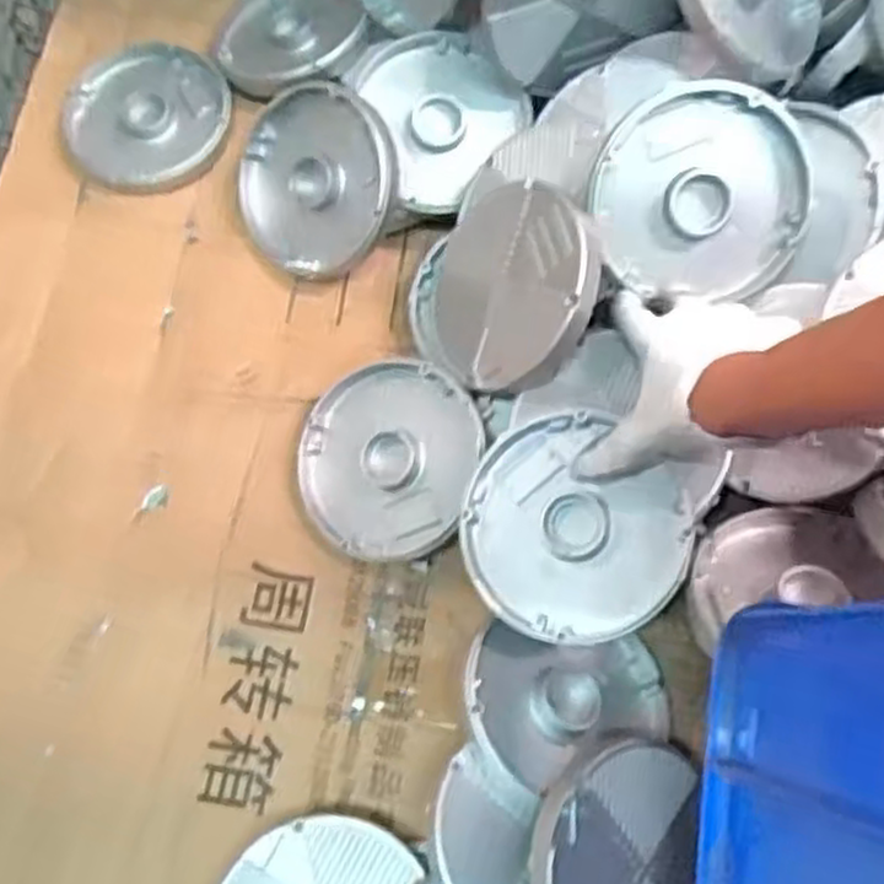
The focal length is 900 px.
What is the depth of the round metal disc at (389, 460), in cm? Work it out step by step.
Edge pixels: (391, 358), (389, 562)
Physical span ≈ 14.5 cm
Apparent span = √((391 − 389)² + (562 − 358)²) = 204 px
Depth = focal length × physical span / apparent span = 900 × 14.5 / 204 = 64.0 cm
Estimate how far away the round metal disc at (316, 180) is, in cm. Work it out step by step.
Edge pixels: (318, 80), (318, 280)
Physical span ≈ 15.3 cm
Apparent span = 280 − 80 = 200 px
Depth = focal length × physical span / apparent span = 900 × 15.3 / 200 = 68.8 cm
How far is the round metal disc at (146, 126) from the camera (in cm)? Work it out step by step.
Edge pixels: (61, 116), (232, 116)
Physical span ≈ 14.2 cm
Apparent span = 232 − 61 = 171 px
Depth = focal length × physical span / apparent span = 900 × 14.2 / 171 = 74.7 cm
